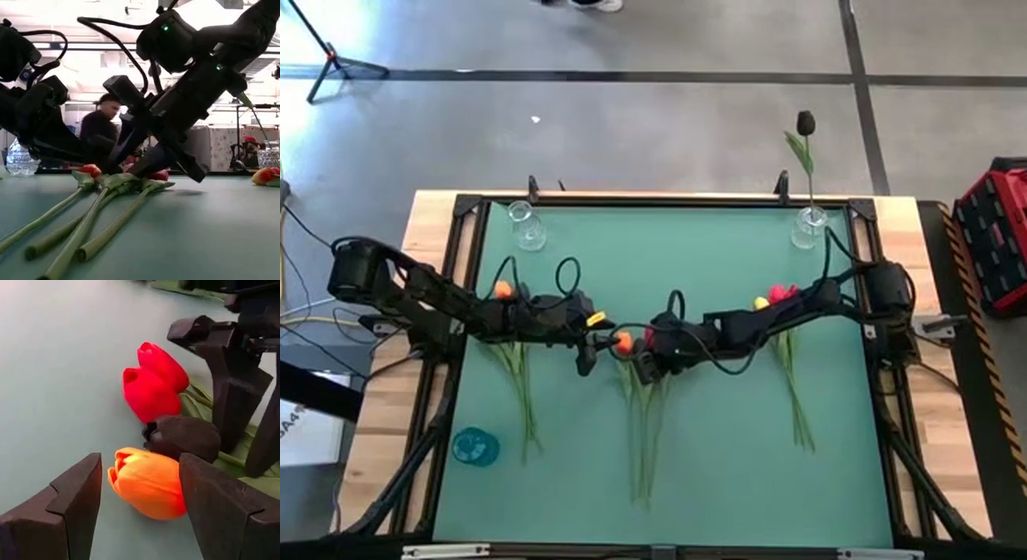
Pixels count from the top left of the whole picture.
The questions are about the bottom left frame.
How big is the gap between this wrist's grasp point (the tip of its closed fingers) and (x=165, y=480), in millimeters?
16

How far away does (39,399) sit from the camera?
165 millimetres

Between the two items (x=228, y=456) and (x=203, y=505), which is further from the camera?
(x=228, y=456)

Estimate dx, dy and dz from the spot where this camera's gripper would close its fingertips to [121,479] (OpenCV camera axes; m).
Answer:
(-0.010, 0.007, 0.006)

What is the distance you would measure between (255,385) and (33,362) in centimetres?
16.0

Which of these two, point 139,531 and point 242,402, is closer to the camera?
point 139,531

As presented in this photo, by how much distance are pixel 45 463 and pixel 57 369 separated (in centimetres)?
8.0

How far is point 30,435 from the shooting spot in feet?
0.482

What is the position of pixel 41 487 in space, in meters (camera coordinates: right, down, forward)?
(-0.053, 0.036, 0.131)

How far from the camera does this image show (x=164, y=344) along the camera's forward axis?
10.12 inches

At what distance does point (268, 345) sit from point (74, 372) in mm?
131

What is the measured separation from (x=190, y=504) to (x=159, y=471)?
2.8 cm

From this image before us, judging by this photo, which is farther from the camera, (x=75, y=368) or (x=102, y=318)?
(x=102, y=318)

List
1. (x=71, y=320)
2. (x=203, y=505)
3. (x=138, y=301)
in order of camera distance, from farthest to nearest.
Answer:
(x=138, y=301) → (x=71, y=320) → (x=203, y=505)

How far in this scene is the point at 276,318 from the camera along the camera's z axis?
0.447 ft

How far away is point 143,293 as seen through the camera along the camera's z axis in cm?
31.3

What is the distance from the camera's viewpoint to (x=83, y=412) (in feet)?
0.561

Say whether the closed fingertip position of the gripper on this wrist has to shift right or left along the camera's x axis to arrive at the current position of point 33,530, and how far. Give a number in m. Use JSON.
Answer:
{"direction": "left", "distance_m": 0.019}

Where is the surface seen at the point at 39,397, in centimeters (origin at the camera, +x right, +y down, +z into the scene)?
(-6.9, -1.5, 16.6)

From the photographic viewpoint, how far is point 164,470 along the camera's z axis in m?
0.121

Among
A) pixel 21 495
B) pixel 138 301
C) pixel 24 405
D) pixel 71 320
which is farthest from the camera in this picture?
pixel 138 301

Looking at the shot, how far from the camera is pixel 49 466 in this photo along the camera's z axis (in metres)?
0.140

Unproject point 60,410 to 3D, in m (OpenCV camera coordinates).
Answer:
(-0.054, -0.007, 0.166)

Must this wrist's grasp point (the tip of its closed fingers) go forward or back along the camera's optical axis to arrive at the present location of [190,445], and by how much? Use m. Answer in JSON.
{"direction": "forward", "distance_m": 0.034}

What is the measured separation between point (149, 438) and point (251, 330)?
87 millimetres

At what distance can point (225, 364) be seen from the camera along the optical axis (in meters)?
0.164

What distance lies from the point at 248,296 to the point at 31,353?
152mm
